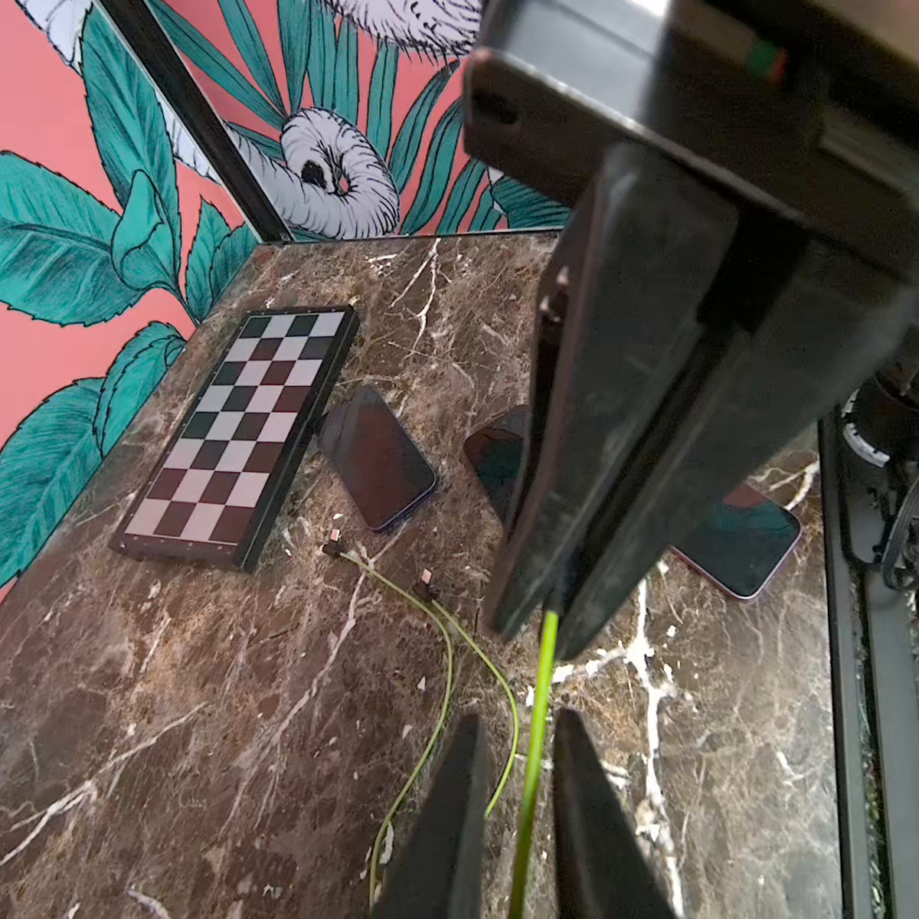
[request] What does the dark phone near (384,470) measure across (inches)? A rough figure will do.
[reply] 3 in
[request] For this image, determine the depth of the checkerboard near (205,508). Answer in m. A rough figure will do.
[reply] The depth is 0.46 m.
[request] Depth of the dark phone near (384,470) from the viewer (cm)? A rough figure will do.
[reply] I'd estimate 46 cm.
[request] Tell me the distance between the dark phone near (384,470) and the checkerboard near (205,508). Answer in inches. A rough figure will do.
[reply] Around 6 in.
